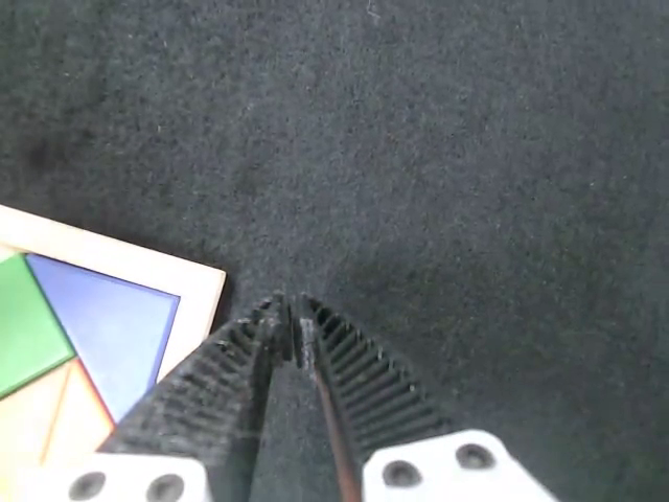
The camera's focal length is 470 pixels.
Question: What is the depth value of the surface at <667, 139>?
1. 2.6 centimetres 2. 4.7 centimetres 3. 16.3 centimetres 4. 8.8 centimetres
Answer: 3

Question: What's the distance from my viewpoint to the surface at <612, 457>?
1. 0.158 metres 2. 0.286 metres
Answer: 1

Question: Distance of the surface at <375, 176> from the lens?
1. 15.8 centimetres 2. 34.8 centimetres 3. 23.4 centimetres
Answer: 1

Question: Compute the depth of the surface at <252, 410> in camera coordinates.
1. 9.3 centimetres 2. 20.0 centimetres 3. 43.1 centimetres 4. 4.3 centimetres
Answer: 1

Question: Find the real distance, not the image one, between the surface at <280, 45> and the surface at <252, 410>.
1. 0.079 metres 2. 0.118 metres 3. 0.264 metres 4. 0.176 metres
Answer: 2

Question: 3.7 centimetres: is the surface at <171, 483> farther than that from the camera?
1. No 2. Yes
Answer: 2

